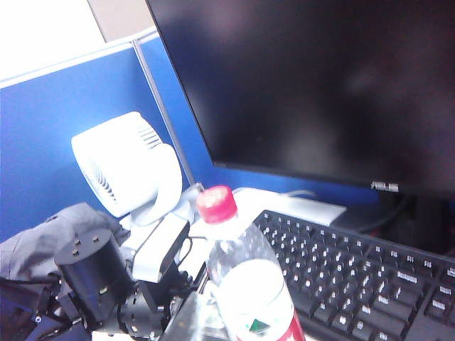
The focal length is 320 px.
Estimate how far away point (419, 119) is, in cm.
29.6
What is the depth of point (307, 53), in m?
0.338
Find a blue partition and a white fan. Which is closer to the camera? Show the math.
Blue partition: at (65, 128), depth ≈ 76.3 cm
White fan: at (131, 167), depth ≈ 66.1 cm
Depths: 66.1 < 76.3
Closer: white fan
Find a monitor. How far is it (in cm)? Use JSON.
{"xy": [384, 185], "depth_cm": 35.9}
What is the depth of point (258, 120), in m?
0.446
